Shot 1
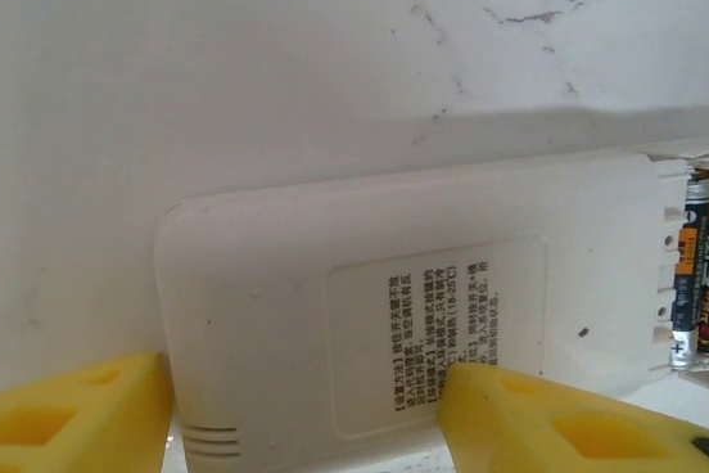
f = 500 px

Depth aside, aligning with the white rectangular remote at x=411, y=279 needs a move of 17 mm right and 23 mm up.
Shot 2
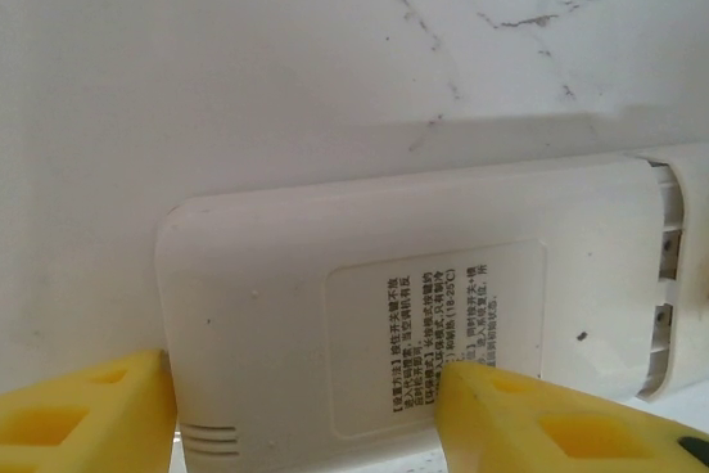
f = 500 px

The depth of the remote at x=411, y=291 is 85 mm.
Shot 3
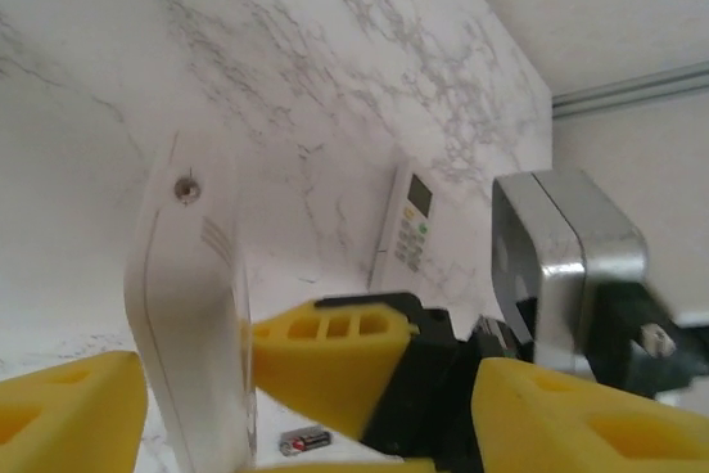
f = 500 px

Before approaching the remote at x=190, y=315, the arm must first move 22 mm left and 15 mm up.
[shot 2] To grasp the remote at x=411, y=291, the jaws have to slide right.
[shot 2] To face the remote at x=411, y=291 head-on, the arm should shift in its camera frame up.
